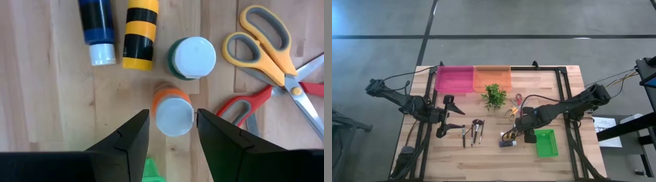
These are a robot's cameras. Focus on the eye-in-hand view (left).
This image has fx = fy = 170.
Wrist camera up/down from the tool axis toward the dark blue bottle at (98, 28) ... up
in-hand camera vertical offset from the tool axis to the yellow-and-black tube at (140, 32) (cm) ... up: 5.1
lateral correction for the dark blue bottle at (98, 28) ... left
planar fingertip move to the white cap at (192, 57) (cm) ... right: 1.0; up: 3.8
forward distance from the jaw tips along the gripper's pointing direction to the dark blue bottle at (98, 28) (cm) ... 8.3
the yellow-and-black tube at (140, 32) L/R of the fingertips ... left
fingertip approach offset of the yellow-and-black tube at (140, 32) (cm) ... 8.1
